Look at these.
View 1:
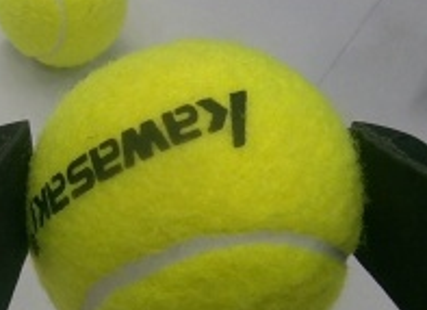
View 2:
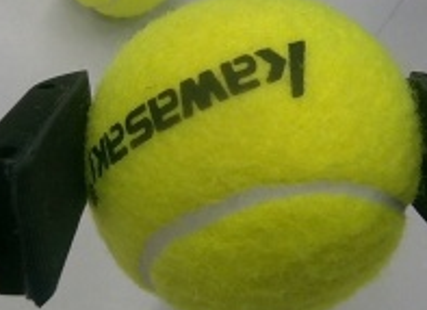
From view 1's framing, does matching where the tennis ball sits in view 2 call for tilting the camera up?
no

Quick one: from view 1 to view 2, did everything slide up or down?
up

